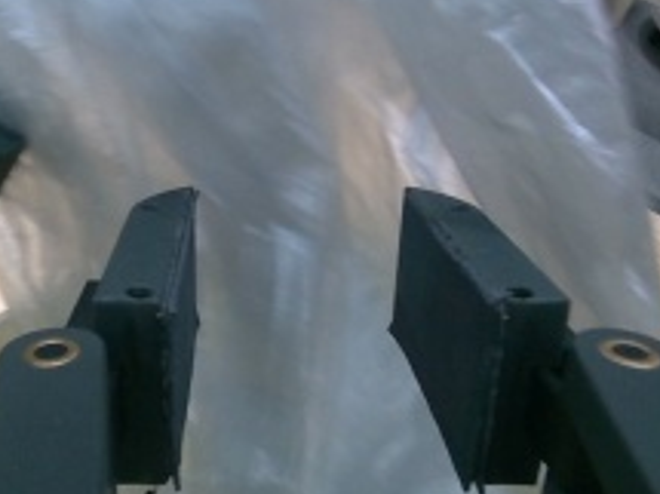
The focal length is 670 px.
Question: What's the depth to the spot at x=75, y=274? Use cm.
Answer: It's roughly 13.0 centimetres from the lens.

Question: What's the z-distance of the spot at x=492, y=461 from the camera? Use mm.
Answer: Approximately 80 millimetres.

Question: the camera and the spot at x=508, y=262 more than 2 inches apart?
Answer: Yep.

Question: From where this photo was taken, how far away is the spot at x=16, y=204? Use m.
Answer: Estimated at 0.121 metres.

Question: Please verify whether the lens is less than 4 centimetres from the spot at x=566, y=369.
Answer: Nope.

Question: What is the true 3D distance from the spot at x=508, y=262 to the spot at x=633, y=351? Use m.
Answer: About 0.016 metres, straight-line.

